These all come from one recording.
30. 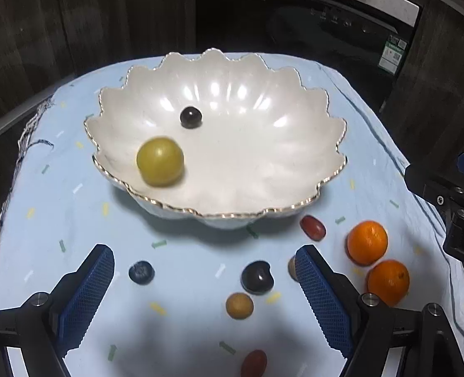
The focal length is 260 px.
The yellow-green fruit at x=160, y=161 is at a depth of 9.4 in.
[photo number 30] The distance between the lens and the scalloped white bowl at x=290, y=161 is 11.6 in.
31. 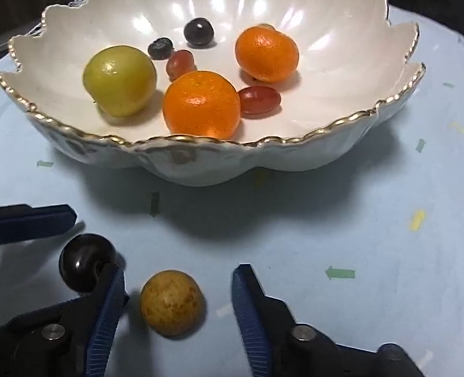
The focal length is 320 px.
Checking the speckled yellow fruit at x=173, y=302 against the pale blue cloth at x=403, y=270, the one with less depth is the speckled yellow fruit.
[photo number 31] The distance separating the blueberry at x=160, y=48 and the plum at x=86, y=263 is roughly 7.4 in.
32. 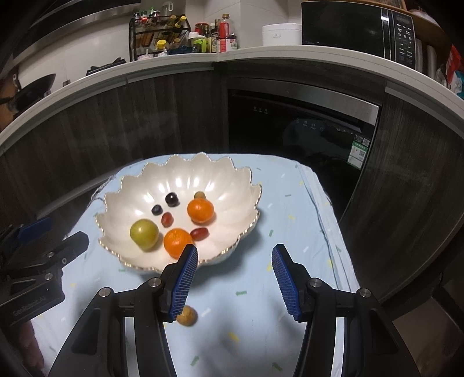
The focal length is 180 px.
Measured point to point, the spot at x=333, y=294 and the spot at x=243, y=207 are 9.3 in apart.
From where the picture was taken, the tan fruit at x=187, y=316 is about 6.7 in away.
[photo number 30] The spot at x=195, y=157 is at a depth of 11.5 in.
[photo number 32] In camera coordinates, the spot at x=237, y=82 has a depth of 22.9 in.
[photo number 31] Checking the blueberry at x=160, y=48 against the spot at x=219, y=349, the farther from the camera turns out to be the blueberry at x=160, y=48.
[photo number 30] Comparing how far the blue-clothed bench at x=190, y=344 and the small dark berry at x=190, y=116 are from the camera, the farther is the small dark berry.
